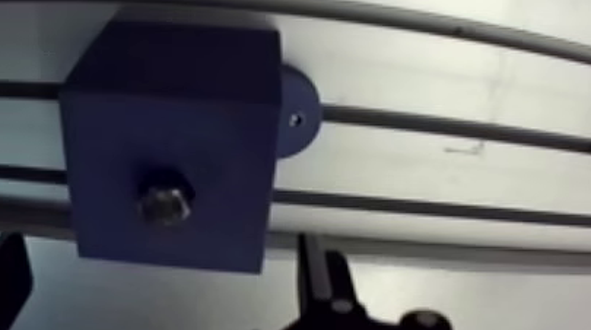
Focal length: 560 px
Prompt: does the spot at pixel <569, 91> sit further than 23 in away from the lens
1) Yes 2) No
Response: 2)

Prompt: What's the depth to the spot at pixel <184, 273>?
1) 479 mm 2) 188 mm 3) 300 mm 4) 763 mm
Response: 3)

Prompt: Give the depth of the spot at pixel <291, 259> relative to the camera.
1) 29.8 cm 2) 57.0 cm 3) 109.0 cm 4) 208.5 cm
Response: 1)

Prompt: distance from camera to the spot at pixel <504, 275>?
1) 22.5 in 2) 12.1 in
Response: 2)

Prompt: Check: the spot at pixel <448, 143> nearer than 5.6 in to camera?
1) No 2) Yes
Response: 1)

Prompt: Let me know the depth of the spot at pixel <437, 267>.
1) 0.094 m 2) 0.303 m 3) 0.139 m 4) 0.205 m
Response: 2)

